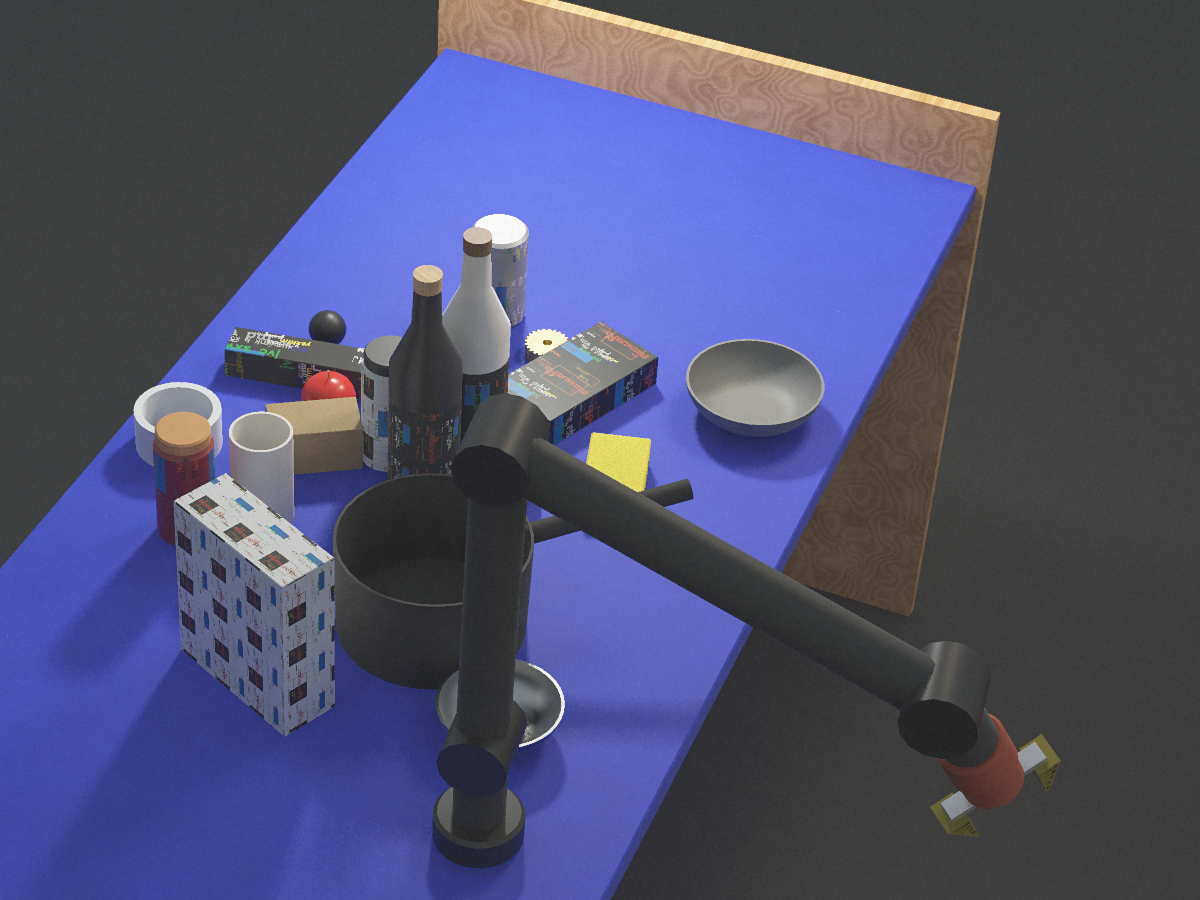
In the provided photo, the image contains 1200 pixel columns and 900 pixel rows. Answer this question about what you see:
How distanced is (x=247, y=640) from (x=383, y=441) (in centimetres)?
37.9

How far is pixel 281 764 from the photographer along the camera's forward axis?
2.713 metres

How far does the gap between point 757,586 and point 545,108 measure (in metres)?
1.443

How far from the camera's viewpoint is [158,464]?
287.8 centimetres

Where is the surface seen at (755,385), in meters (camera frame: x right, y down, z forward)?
(0.176, -0.073, 3.203)

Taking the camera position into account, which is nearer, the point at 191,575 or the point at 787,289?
the point at 191,575

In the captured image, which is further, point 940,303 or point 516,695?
point 940,303

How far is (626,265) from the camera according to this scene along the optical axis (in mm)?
3376

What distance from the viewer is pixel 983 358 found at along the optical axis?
14.739 feet

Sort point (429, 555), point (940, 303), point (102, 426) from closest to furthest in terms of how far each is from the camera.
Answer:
1. point (429, 555)
2. point (940, 303)
3. point (102, 426)

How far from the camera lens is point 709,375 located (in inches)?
125.58

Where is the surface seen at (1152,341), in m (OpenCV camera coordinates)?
(0.891, -0.175, 4.553)

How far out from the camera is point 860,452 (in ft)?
12.702

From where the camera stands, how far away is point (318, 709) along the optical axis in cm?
275.9

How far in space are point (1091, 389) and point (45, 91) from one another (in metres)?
1.885

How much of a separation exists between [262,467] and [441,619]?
294 millimetres

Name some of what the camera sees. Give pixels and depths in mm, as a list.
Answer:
- box (289, 358): 3138 mm

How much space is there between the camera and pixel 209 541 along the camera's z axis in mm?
2682
